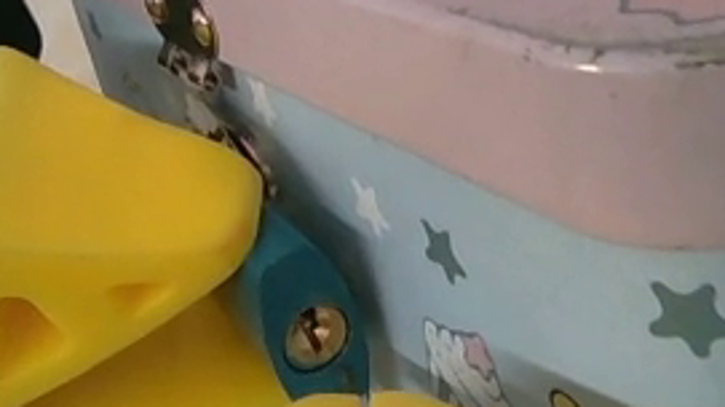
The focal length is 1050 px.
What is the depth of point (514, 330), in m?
0.097
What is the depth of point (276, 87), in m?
0.119
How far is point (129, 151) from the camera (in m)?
0.121
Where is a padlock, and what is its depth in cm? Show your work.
Pixel: (279, 277)
Opposite edges: (259, 331), (346, 284)
Apparent size = sqrt((346 - 259)^2 + (331 - 284)^2) = 99 px
Physical size: about 1.1 cm
Depth = focal length * physical size / apparent size = 1050 * 1.1 / 99 = 11.7 cm
